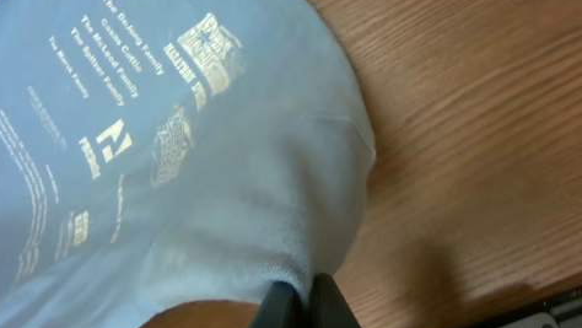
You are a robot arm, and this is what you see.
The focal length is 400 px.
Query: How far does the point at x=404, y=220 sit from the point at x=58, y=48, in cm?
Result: Roughly 44.0 centimetres
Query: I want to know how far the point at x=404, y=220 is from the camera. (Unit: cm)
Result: Roughly 38.4 centimetres
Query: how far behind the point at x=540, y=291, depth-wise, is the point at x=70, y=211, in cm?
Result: Roughly 12.6 centimetres
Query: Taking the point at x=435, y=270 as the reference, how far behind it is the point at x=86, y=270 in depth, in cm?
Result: Roughly 8.8 centimetres
